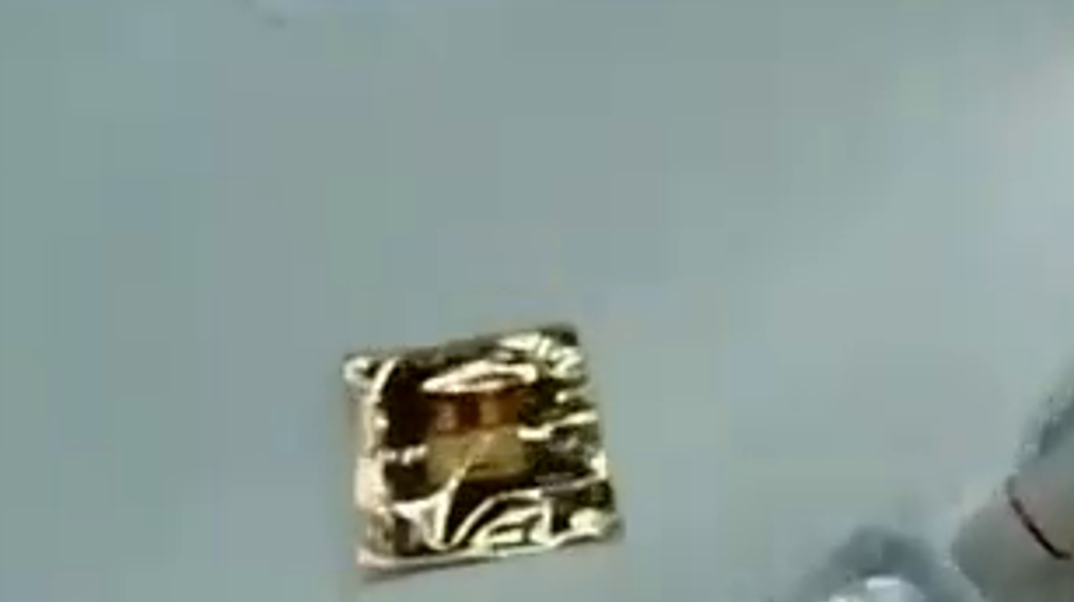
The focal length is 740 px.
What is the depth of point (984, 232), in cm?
23.1
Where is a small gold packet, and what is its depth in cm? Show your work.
Position in the image: (481, 467)
Edges: (358, 466), (600, 430)
Apparent span = √((600 - 358)² + (466 - 430)²) = 245 px
Real span ≈ 6.2 cm
Distance from the camera = focal length × real span / apparent span = 740 × 6.2 / 245 = 18.7 cm
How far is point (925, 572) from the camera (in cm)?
16.3
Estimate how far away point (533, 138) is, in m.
0.254
